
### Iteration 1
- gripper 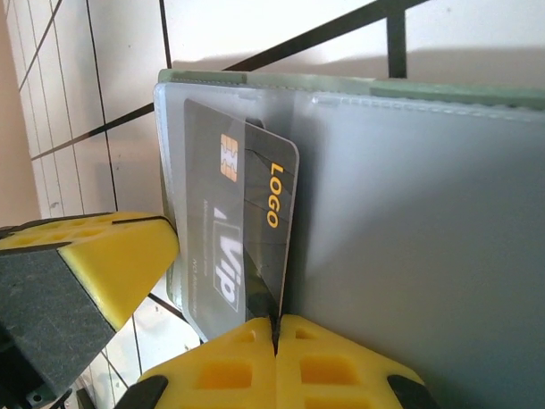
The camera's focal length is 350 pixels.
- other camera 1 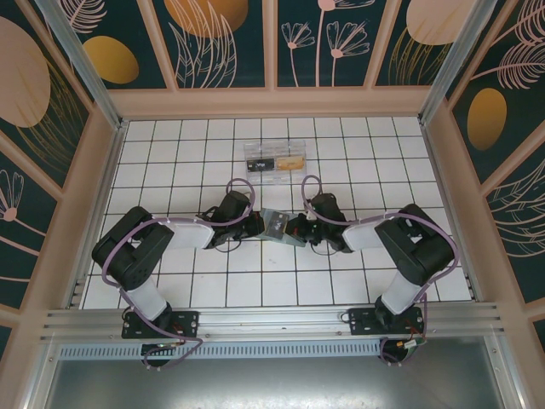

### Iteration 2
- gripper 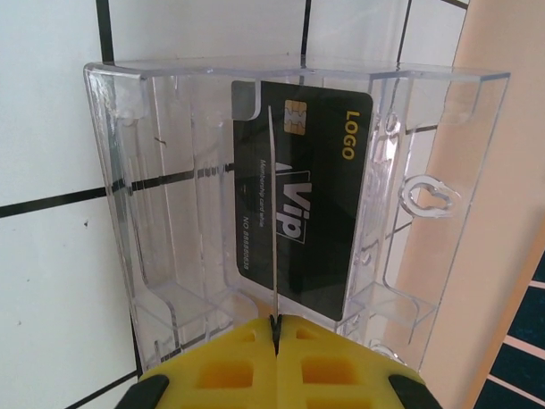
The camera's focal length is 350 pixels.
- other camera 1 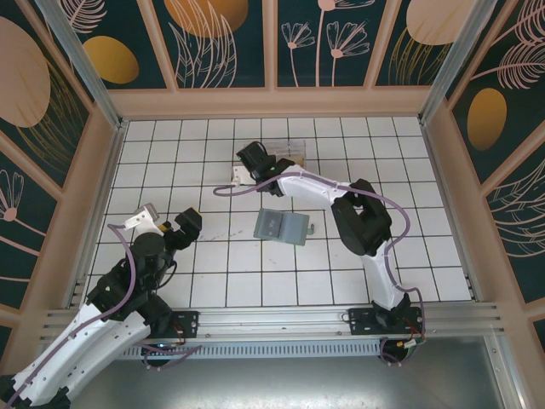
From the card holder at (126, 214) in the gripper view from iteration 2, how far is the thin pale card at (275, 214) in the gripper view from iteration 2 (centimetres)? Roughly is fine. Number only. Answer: 6
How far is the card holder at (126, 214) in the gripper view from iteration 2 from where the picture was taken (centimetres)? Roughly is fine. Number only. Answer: 14
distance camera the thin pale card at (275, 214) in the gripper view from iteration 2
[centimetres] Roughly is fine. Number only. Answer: 14
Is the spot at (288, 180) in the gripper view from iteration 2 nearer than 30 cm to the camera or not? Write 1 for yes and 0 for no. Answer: 1
